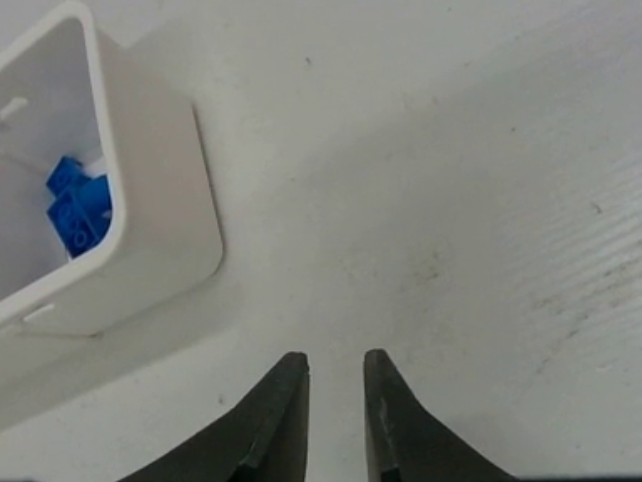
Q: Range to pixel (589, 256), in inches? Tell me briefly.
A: In camera coordinates, pixel (589, 256) has a depth of 7.3in.
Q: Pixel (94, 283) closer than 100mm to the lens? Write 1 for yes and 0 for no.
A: 0
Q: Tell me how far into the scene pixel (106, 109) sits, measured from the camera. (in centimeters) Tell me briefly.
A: The estimated depth of pixel (106, 109) from the camera is 21.1cm.
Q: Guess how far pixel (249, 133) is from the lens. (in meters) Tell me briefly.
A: The distance between the lens and pixel (249, 133) is 0.262m.
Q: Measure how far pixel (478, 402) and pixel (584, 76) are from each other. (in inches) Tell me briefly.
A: As the crow flies, pixel (478, 402) to pixel (584, 76) is 4.0in.
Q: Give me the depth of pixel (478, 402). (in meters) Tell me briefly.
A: The camera sees pixel (478, 402) at a depth of 0.193m.
